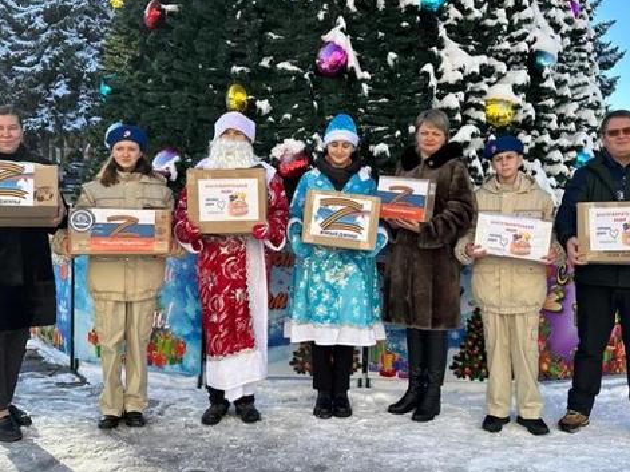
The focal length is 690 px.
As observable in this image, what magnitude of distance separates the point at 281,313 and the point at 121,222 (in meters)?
1.84

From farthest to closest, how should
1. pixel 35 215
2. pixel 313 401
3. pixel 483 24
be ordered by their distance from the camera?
pixel 483 24
pixel 313 401
pixel 35 215

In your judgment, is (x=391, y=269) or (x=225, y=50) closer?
(x=391, y=269)

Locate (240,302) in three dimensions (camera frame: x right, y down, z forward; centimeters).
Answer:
(-51, 45, 470)

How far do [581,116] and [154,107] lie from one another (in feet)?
17.7

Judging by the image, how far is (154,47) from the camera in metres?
8.41

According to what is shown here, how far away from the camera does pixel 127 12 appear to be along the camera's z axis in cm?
870

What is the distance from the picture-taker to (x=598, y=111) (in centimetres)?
958

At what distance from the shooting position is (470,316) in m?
5.59

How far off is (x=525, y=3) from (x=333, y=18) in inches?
84.9

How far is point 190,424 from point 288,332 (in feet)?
3.02

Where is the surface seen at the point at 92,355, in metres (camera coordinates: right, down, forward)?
(-1.94, 1.04, 6.13)

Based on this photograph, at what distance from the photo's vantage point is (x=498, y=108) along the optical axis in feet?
21.0

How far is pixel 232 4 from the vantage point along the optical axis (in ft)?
23.4

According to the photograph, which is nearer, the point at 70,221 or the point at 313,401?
the point at 70,221

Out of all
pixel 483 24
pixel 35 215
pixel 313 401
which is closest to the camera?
pixel 35 215

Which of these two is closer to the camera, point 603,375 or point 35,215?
point 35,215

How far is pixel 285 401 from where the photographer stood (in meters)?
5.30

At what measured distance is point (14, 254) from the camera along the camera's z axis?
173 inches

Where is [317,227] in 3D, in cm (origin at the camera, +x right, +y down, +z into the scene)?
(2, -5, 451)

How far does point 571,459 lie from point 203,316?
2.53 m

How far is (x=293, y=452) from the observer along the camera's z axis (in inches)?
169

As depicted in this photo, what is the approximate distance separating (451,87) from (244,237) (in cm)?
271
